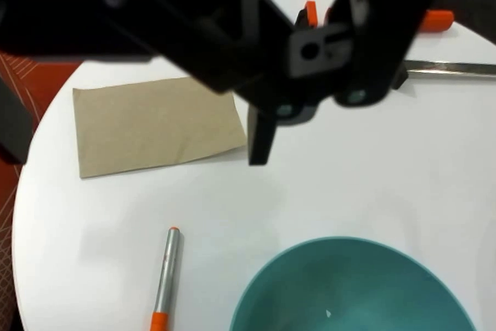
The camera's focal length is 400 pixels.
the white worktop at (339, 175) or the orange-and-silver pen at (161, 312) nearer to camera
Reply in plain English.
The orange-and-silver pen is nearer.
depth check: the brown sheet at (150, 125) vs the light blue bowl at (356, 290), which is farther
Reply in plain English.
The brown sheet is farther.
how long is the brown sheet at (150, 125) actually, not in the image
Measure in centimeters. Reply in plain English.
close to 16.9cm
